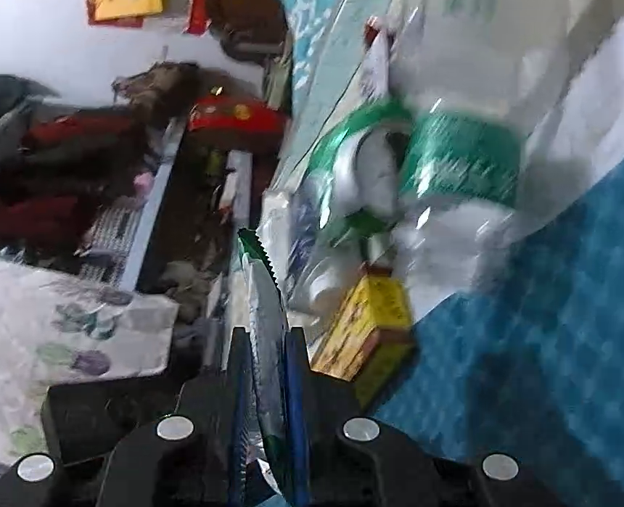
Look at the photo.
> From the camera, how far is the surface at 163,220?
188.3 centimetres.
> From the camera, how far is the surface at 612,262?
11.2 centimetres.
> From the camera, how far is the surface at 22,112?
202.8 centimetres.
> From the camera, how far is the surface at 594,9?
12.2 centimetres.
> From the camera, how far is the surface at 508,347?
15.4 centimetres.
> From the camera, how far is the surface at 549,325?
13.5 centimetres.
